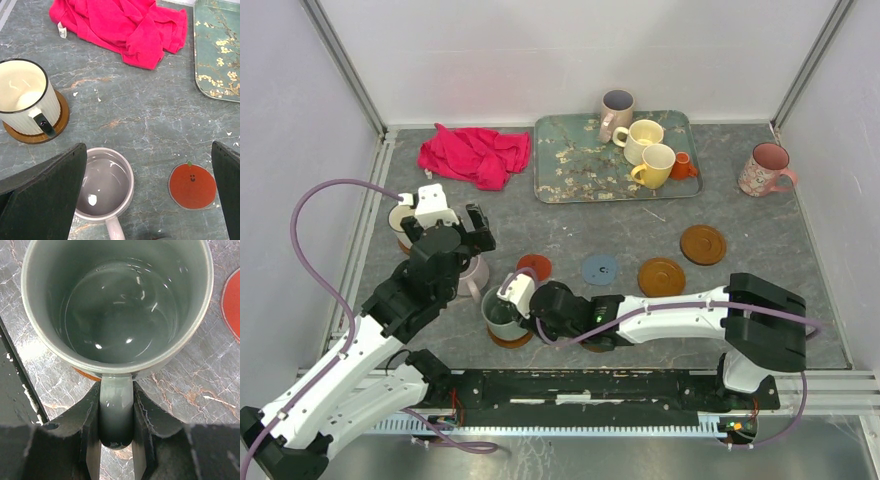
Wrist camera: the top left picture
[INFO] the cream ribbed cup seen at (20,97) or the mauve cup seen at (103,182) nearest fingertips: The mauve cup
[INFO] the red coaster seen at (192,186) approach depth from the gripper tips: 72 mm
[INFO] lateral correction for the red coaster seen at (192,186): Right
